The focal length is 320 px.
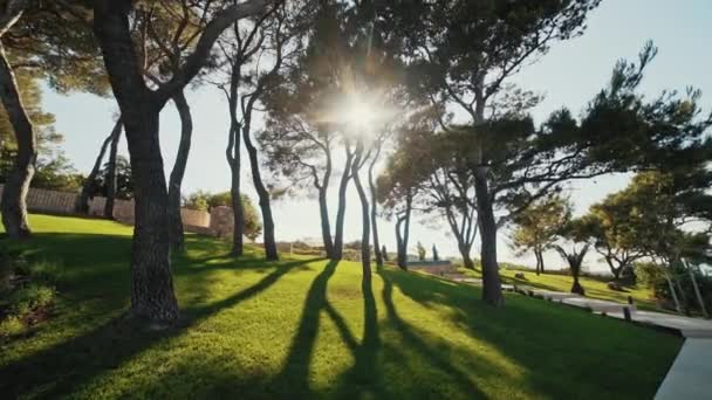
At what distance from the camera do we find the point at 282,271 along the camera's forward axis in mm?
10109

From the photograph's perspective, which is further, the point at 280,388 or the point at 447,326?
the point at 447,326

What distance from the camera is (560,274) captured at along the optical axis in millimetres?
39250

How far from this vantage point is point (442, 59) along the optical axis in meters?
9.30

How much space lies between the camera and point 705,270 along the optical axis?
19297 millimetres

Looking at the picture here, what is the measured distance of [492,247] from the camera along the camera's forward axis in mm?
10125

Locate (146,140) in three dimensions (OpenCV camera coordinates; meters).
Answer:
(-3.26, -0.92, 4.91)

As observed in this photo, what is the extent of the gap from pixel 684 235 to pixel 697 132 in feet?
47.5

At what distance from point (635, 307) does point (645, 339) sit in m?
10.0

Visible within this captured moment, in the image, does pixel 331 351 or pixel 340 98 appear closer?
pixel 331 351

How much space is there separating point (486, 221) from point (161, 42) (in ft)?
42.9

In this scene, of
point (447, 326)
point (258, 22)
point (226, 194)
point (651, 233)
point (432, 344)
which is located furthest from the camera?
point (226, 194)

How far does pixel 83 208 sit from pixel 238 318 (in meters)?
21.6

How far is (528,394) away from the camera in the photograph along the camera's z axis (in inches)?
168

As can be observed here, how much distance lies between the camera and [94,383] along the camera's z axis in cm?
337

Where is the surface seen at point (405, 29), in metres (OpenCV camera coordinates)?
(1.47, -5.02, 9.28)

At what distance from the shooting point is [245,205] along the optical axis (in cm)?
3794

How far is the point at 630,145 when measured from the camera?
301 inches

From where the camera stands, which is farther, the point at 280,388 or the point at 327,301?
the point at 327,301

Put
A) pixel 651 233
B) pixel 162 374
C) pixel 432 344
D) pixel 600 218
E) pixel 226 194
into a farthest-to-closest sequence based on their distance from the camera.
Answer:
pixel 226 194
pixel 600 218
pixel 651 233
pixel 432 344
pixel 162 374

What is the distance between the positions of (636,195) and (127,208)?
3337cm

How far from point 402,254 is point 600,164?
14445 mm

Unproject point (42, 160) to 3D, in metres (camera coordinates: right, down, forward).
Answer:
(-29.55, -3.70, 29.73)
